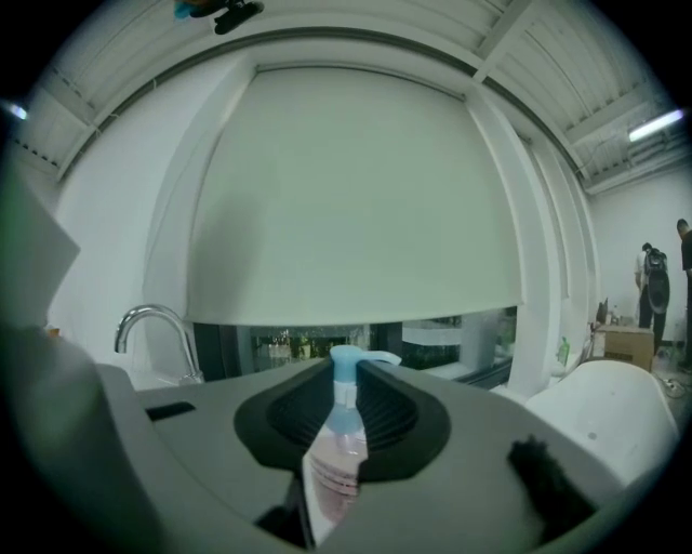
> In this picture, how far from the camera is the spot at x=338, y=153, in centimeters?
about 55.7 centimeters
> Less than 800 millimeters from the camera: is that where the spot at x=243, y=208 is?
yes
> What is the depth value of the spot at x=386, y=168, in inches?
about 22.5 inches
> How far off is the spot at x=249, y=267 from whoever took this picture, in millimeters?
about 503 millimeters
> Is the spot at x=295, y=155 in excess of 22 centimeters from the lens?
yes
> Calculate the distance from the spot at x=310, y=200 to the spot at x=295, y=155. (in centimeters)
about 23.1 centimeters
